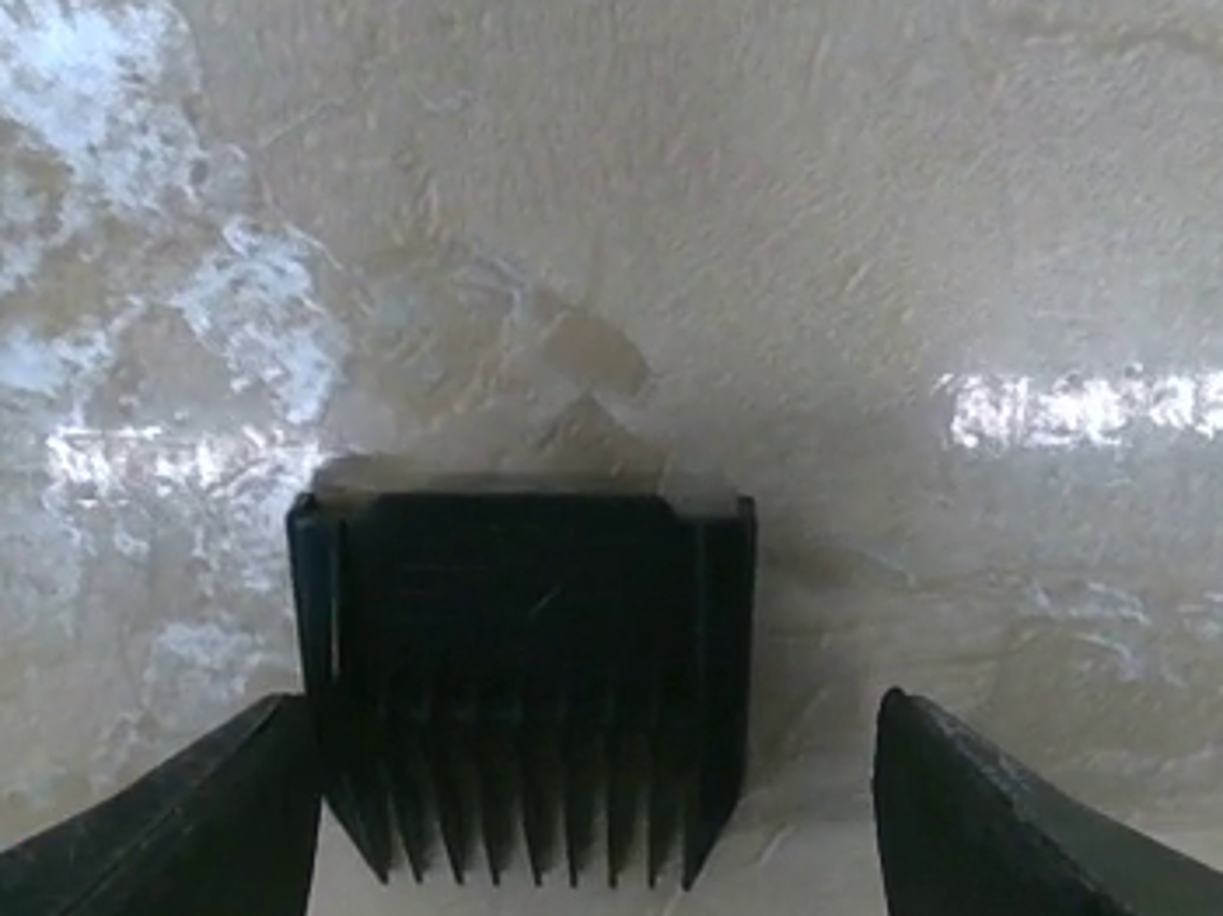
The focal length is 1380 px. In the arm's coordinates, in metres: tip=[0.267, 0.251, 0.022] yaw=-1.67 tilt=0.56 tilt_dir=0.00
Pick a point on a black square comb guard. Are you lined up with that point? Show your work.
Black square comb guard: at (522, 676)
Spot straight below the gripper: (595, 729)
Gap right in the image ≈ -0.008 m
Gap up in the image ≈ 0.005 m
Image right, in the arm's axes = (cos(yaw), sin(yaw)) = (cos(-1.67), sin(-1.67)) = (-0.099, -0.995)
Image up, in the arm's axes = (-sin(yaw), cos(yaw)) = (0.995, -0.099)
Move = gap right × image right + gap up × image up = -0.008 × (-0.099, -0.995) + 0.005 × (0.995, -0.099) = (0.006, 0.007) m
New position = tip + move = (0.267, 0.251) + (0.006, 0.007) = (0.273, 0.258) m
Length of the move = √(0.006² + 0.007²) = 0.009 m
Lined up (within 0.02 m)? 0.009 < 0.02, so yes
